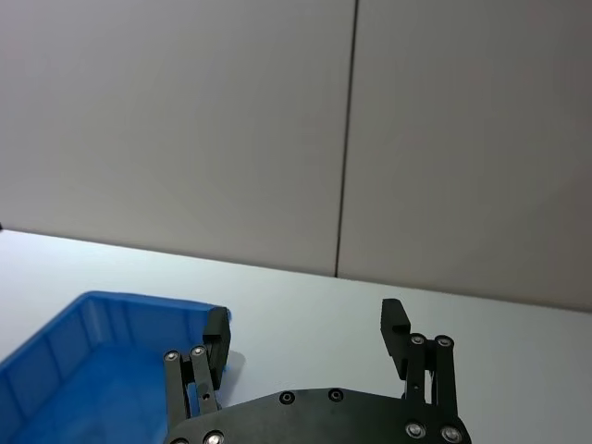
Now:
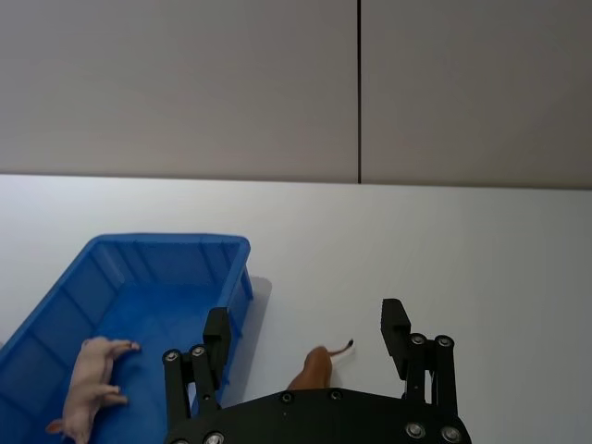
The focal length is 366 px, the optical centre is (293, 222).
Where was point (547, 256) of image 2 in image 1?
[499, 359]
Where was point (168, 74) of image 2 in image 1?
[181, 161]
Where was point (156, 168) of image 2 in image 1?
[151, 241]
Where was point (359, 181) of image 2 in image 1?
[335, 275]
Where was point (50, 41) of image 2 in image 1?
[86, 122]
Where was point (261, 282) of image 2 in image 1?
[235, 356]
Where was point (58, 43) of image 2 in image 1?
[93, 124]
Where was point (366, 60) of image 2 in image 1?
[350, 173]
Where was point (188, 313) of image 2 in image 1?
[160, 377]
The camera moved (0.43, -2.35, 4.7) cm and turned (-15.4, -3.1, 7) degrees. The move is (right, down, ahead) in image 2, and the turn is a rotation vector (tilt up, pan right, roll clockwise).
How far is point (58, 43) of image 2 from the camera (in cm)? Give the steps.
Same point in image 1: (93, 124)
Lens distortion: small
Corrected for the turn = (93, 124) rotated by (15.4, 3.1, -7) degrees = (81, 40)
Disparity in x = 81 − 58 = 23 px
Pixels from centre = 81 − 293 = -212 px
Depth = (focal length × move right − pixels from centre × move ahead) ÷ disparity = (366 × 0.43 − (-212) × 4.7) ÷ 23 = (157.38 − (-996.4)) ÷ 23 = 1153.78 ÷ 23 = 50.2 cm
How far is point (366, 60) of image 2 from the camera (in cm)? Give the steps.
Same point in image 1: (350, 173)
Lens distortion: small
Corrected for the turn = (350, 173) rotated by (15.4, 3.1, -7) degrees = (363, 57)
Disparity in x = 363 − 366 = -3 px, too small to triangulate
Depth by eye ≈ 43.5 cm
